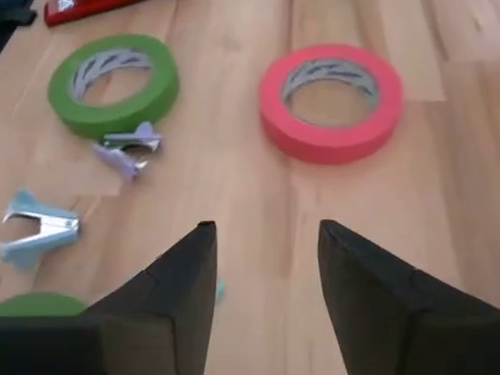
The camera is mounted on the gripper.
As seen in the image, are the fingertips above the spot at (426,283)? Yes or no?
Yes

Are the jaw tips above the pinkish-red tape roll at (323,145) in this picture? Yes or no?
No

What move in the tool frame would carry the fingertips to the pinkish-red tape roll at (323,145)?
Right by 5.7 centimetres, then down by 2.9 centimetres, then forward by 18.5 centimetres

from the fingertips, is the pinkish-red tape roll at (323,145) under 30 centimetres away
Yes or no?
Yes

